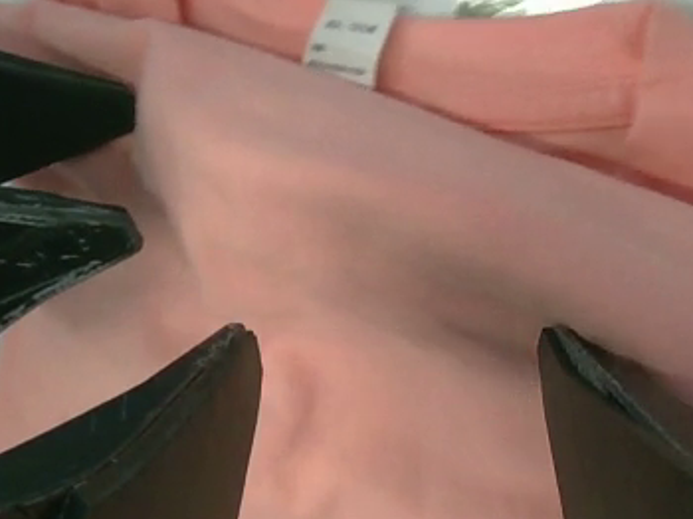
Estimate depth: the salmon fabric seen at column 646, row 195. ~15.1 centimetres.
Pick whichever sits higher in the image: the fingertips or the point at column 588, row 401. The fingertips.
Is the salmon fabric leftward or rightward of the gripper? Right.
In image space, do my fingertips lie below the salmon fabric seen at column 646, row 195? Yes.
